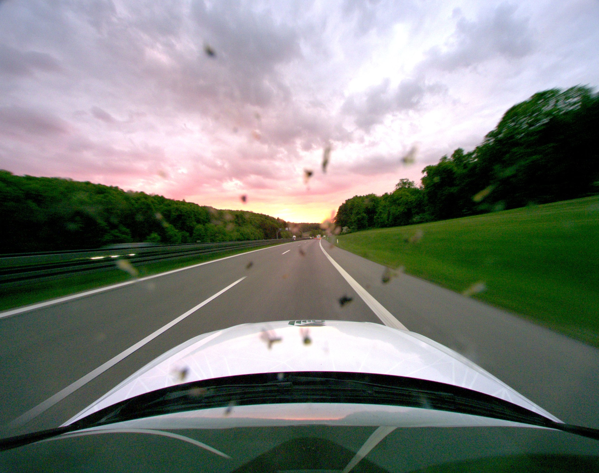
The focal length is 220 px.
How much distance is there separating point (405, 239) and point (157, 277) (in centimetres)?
1639

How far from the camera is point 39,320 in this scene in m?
4.31

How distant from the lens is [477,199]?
2472 inches

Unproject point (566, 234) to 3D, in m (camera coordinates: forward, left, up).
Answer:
(7.35, -8.62, 0.03)

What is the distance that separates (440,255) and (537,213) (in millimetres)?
22813

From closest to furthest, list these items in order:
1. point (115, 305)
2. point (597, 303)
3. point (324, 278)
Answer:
point (597, 303) → point (115, 305) → point (324, 278)

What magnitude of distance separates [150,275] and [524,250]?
13928mm

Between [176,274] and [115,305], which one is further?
[176,274]

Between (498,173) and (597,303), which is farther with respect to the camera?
(498,173)

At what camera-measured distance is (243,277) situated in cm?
874

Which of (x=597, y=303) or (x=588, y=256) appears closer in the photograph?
(x=597, y=303)

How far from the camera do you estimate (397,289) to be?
6.37 m

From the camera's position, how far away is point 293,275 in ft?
29.5

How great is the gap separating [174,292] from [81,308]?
193 centimetres

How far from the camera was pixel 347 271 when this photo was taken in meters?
10.1

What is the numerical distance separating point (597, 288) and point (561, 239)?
2.79 meters

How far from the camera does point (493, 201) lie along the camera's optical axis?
58.5 metres

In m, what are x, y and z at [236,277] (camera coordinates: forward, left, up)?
(8.75, 2.63, -1.62)

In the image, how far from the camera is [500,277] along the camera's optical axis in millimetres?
6342

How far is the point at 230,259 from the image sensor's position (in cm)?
1634

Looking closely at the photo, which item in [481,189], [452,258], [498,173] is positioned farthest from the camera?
[481,189]

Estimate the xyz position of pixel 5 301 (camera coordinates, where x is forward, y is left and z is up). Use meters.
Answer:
(5.23, 6.96, -1.53)

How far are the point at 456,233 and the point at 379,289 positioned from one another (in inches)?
373
